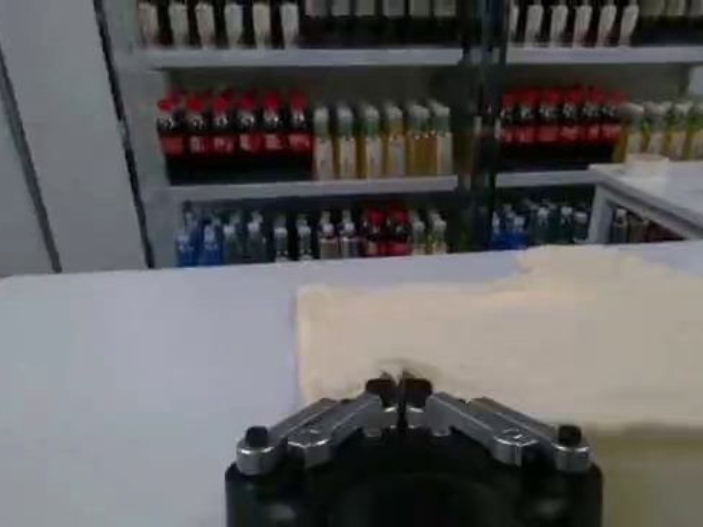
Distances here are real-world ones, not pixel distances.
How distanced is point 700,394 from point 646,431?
8.7 cm

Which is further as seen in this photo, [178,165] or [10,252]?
[10,252]

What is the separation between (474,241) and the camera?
4.863ft

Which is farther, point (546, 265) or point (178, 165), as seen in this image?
point (178, 165)

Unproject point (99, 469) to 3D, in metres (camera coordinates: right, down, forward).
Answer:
(-0.187, 0.153, 0.354)

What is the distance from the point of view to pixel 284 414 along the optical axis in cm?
40.4

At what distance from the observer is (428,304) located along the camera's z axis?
57.8 cm

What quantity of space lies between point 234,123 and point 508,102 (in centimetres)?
81.5

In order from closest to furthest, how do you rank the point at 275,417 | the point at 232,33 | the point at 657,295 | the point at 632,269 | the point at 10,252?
the point at 275,417, the point at 657,295, the point at 632,269, the point at 232,33, the point at 10,252

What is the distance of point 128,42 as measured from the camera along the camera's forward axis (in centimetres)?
125.0

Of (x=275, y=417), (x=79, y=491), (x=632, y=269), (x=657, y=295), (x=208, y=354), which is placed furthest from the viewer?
(x=632, y=269)

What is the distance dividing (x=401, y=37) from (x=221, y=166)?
25.23 inches

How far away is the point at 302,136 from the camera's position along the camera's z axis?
1379mm

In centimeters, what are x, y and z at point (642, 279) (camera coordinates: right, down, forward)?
(39.5, 2.2, 62.4)

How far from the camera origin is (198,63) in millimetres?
1292

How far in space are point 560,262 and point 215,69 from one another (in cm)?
131.4

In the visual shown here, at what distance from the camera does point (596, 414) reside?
15.46 inches

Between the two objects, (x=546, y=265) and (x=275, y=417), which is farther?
(x=546, y=265)

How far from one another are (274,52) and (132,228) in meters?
1.141

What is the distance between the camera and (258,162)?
141.2 centimetres

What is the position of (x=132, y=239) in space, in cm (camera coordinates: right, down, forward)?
(-94.5, -10.1, 207.4)

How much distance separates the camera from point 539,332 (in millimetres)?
512

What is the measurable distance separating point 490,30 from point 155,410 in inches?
47.65
